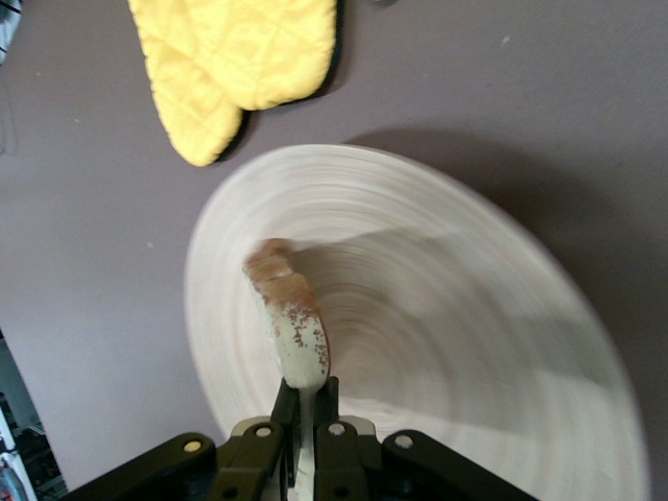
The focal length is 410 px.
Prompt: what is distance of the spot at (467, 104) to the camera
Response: 19.7 cm

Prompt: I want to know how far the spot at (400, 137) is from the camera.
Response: 22.4 cm

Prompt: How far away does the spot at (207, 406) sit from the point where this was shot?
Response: 45.8 cm

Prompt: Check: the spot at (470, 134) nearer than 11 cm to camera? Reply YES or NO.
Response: NO

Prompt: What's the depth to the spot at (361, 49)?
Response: 22.4 cm

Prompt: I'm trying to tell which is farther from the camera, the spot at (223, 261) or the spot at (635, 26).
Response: the spot at (223, 261)

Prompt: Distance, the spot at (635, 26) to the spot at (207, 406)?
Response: 47.9 cm

